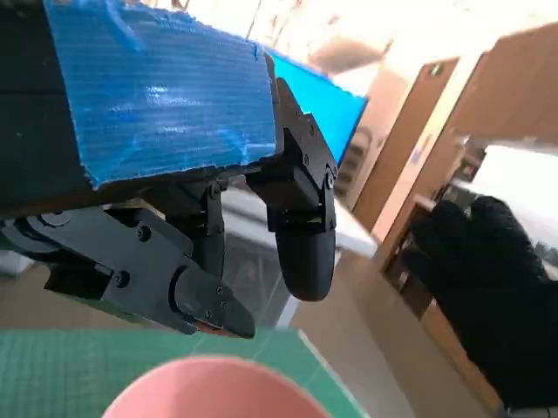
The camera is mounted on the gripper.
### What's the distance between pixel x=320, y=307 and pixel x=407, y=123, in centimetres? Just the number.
261.4

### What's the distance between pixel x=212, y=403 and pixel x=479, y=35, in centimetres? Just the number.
407.2

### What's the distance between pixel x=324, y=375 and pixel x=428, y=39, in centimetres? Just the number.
457.2

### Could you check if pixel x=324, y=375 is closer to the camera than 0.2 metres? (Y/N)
N

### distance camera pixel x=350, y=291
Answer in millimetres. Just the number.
2684

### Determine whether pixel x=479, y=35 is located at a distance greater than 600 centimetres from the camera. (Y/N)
N

